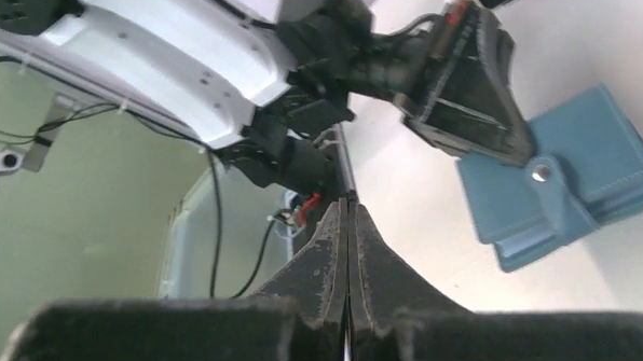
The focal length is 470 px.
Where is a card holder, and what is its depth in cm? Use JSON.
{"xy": [592, 180], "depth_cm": 25.1}
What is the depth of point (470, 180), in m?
0.304
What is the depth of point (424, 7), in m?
0.605
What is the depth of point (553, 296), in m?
0.315
